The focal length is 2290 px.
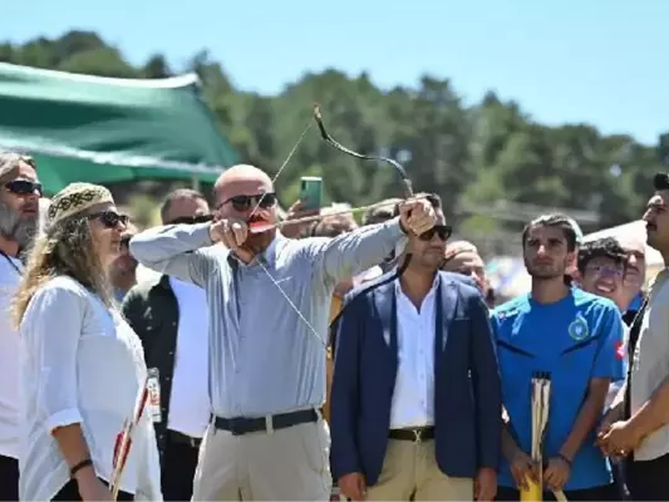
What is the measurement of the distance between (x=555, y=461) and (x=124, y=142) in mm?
4962

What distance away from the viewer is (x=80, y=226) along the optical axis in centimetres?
759

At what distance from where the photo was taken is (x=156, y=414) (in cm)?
1090

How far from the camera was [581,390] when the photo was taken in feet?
33.1

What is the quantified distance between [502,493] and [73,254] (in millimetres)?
3395

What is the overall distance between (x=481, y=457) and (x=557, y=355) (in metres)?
0.74

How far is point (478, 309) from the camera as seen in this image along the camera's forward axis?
9915 mm

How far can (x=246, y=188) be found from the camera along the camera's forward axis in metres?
9.29

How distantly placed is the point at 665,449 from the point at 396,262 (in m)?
2.00

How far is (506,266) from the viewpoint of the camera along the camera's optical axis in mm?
36266

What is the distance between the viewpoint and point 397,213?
9339 millimetres

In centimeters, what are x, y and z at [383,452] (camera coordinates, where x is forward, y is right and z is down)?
(968, 21, 85)

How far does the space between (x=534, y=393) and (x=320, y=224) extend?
2.52 metres

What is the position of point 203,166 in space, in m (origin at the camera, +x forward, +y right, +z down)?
(14.60, -0.83, -0.54)

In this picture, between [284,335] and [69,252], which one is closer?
[69,252]

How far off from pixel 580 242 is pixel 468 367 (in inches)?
52.0

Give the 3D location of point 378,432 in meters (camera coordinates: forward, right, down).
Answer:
(9.68, 0.19, 0.77)

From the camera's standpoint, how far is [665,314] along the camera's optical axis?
9.05 meters

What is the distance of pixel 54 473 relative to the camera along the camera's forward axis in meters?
7.15

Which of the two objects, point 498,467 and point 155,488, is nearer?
point 155,488

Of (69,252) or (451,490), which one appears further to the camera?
(451,490)
